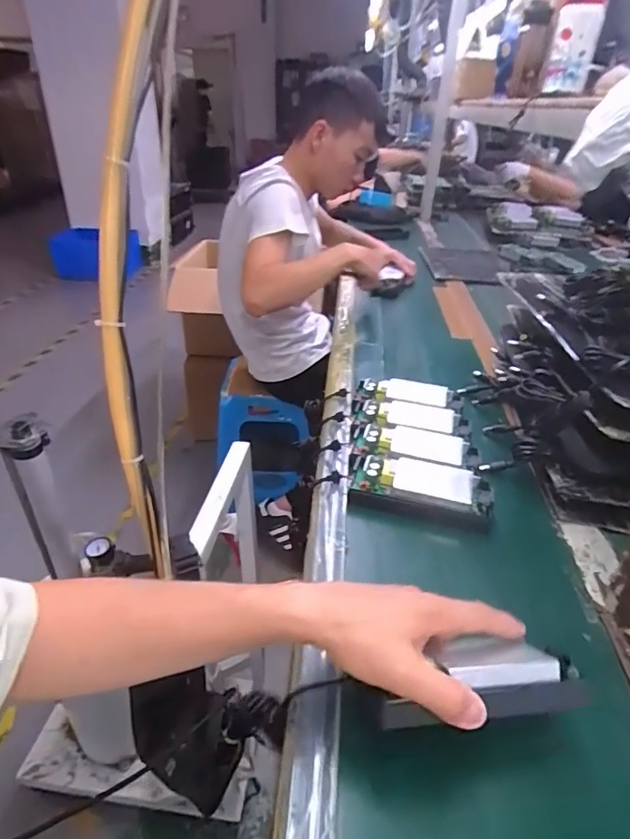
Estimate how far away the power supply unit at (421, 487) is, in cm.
63.0
